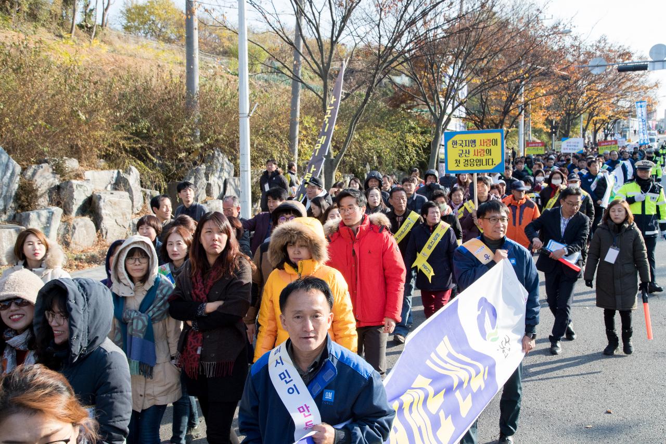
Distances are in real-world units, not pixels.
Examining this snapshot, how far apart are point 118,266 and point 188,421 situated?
5.42 feet

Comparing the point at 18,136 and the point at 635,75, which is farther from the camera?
the point at 635,75

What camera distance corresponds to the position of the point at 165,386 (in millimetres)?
3871

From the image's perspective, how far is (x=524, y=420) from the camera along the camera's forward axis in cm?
488

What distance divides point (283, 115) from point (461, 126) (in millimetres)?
23087

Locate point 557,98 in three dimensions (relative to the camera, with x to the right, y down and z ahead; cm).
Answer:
(1456, -799, 3681)

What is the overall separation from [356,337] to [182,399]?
1.51m

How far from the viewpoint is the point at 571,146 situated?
31.5 metres

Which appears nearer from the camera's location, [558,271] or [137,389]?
[137,389]

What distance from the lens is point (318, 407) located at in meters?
2.39

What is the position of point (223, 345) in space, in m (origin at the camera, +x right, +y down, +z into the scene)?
(-0.76, 0.86, 3.96)

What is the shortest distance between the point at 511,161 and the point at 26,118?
84.9 feet

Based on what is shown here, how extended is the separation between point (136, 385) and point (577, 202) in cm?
547

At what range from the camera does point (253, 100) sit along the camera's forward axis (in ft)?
64.8

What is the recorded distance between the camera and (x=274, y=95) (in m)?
21.8

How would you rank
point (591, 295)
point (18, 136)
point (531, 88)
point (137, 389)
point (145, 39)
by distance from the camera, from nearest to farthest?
point (137, 389), point (591, 295), point (18, 136), point (531, 88), point (145, 39)

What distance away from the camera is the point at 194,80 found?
603 inches

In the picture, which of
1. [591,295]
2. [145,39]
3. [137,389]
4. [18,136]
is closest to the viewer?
[137,389]

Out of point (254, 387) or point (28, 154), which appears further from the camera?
point (28, 154)

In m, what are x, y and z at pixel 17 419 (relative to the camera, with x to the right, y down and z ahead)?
(-1.04, 0.65, 1.88)

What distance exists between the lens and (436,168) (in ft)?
86.5

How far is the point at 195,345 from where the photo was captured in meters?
3.92

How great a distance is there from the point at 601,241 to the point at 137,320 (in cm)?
540
